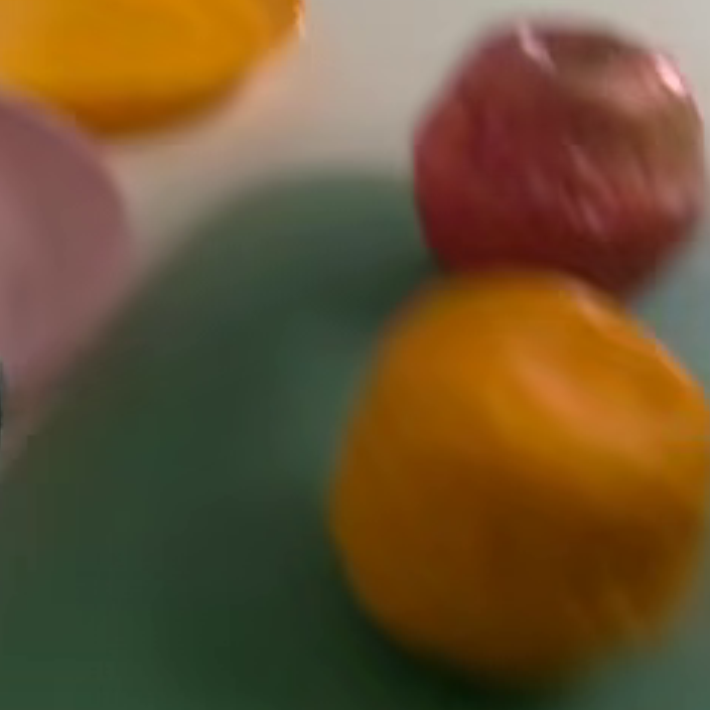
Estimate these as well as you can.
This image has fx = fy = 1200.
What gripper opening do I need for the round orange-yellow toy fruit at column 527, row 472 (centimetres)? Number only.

6.3

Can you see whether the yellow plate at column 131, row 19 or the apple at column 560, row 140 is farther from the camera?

yellow plate

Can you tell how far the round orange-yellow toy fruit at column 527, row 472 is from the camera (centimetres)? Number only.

18.5

